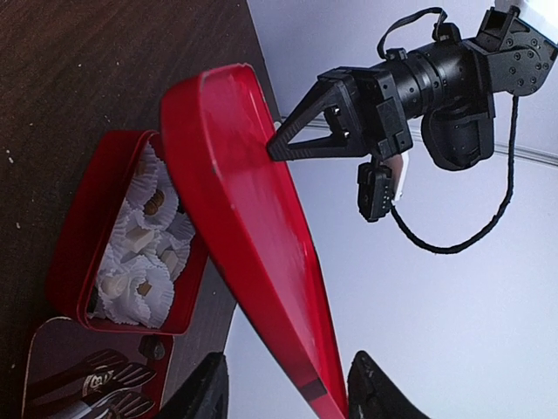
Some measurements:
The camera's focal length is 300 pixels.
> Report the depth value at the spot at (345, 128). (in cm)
Depth: 22.2 cm.
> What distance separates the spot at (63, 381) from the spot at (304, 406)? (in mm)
Best guess: 533 mm.
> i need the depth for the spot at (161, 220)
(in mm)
Estimated at 332 mm.
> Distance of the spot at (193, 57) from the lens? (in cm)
36.3 cm from the camera.
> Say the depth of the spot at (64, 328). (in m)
0.213 m or so.
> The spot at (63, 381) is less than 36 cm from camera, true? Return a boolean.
True
